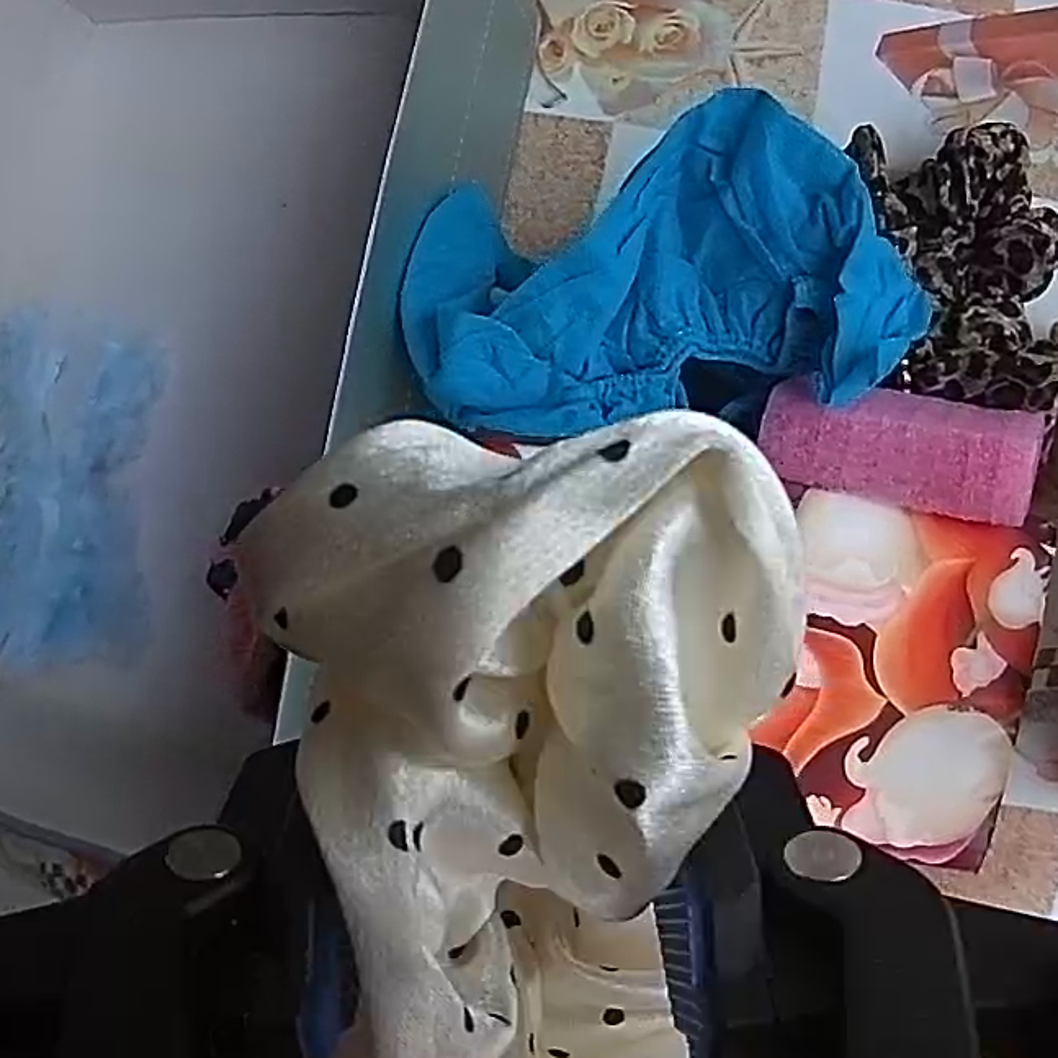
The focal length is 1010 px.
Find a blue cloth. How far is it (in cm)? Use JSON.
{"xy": [658, 270], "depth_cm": 25.1}
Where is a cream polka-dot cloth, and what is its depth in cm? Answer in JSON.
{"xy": [527, 679], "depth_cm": 9.2}
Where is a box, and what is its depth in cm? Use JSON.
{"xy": [183, 139], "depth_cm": 36.9}
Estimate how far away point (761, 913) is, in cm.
7.5
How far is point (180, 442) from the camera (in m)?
0.350
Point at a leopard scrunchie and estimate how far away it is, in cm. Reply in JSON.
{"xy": [977, 254], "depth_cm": 27.5}
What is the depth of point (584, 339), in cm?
24.6
